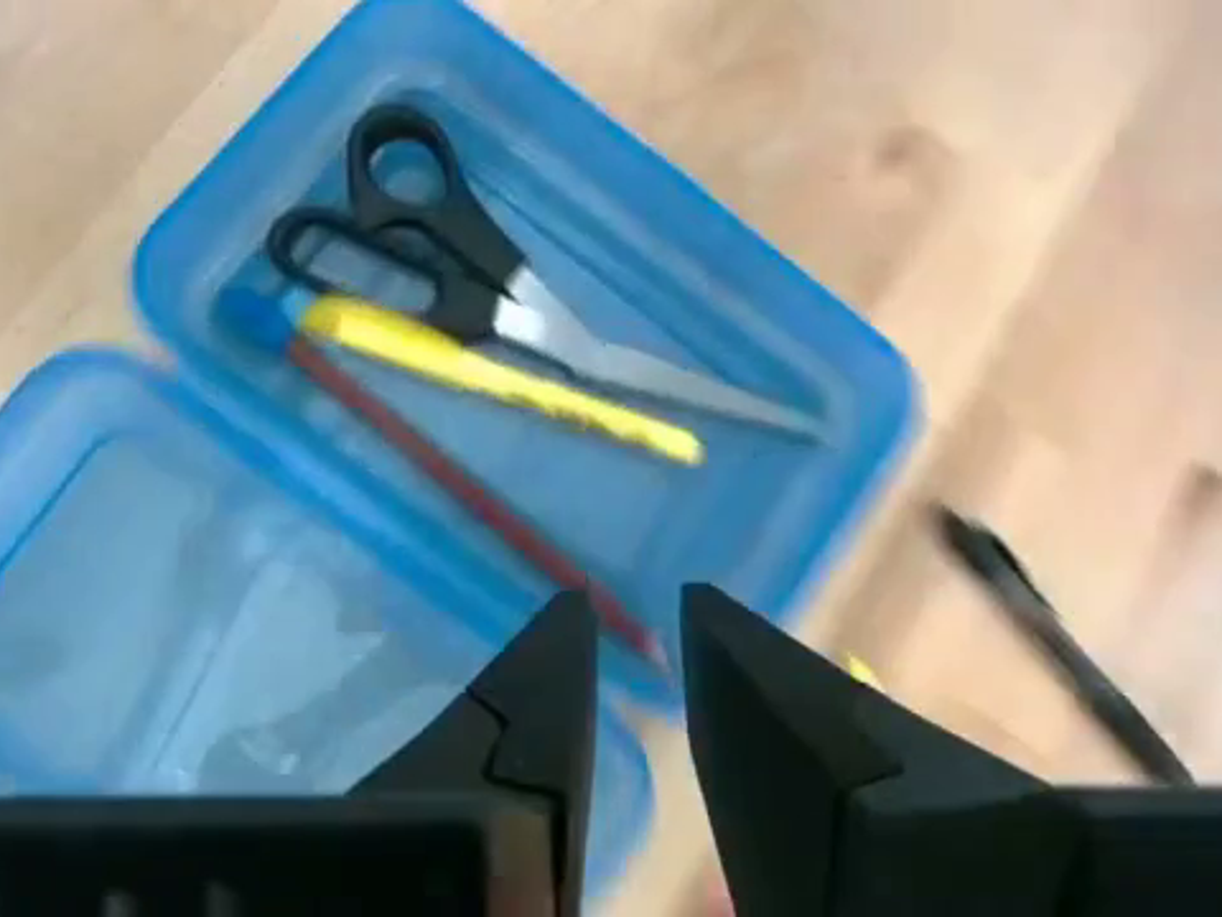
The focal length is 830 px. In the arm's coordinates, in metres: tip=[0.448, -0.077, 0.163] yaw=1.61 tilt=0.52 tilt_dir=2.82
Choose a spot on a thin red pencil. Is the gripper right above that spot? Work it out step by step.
Thin red pencil: at (472, 497)
Where the gripper would land: (490, 592)
Error right in the image ≈ -0.005 m
Error up in the image ≈ 0.030 m
Image right, in the arm's axes = (cos(yaw), sin(yaw)) = (cos(1.61), sin(1.61)) = (-0.039, 0.999)
Image up, in the arm's axes = (-sin(yaw), cos(yaw)) = (-0.999, -0.039)
Move = error right × image right + error up × image up = -0.005 × (-0.039, 0.999) + 0.030 × (-0.999, -0.039) = (-0.030, -0.006) m
Goal = tip + move = (0.448, -0.077) + (-0.030, -0.006) = (0.418, -0.083) m
Distance to move = √((-0.030)² + (-0.006)²) = 0.031 m
Lined up (within 0.02 m)? 0.031 ≥ 0.02, so no
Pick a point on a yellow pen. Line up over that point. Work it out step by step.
Yellow pen: at (497, 373)
Where the gripper would land: (490, 592)
Error right in the image ≈ 0.002 m
Error up in the image ≈ 0.069 m
Image right, in the arm's axes = (cos(yaw), sin(yaw)) = (cos(1.61), sin(1.61)) = (-0.039, 0.999)
Image up, in the arm's axes = (-sin(yaw), cos(yaw)) = (-0.999, -0.039)
Move = error right × image right + error up × image up = 0.002 × (-0.039, 0.999) + 0.069 × (-0.999, -0.039) = (-0.069, -0.001) m
Goal = tip + move = (0.448, -0.077) + (-0.069, -0.001) = (0.379, -0.078) m
Distance to move = √((-0.069)² + (-0.001)²) = 0.069 m
Lined up before moving (within 0.02 m)? 0.069 ≥ 0.02, so no
